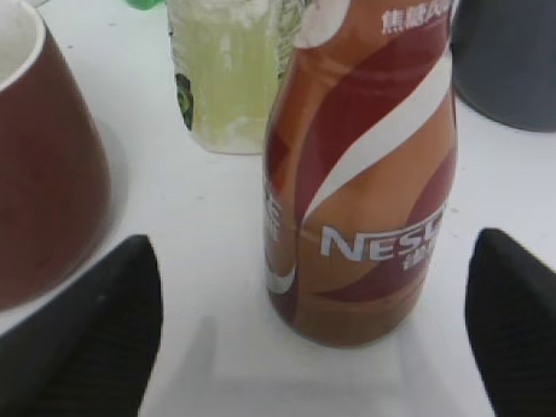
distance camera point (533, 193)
9.8 in
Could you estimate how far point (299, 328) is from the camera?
7.9 in
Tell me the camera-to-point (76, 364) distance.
3.4 in
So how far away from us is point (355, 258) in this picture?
6.4 in
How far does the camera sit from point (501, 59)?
10.1 in
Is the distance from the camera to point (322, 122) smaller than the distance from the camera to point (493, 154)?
yep
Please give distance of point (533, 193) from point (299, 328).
4.8 in
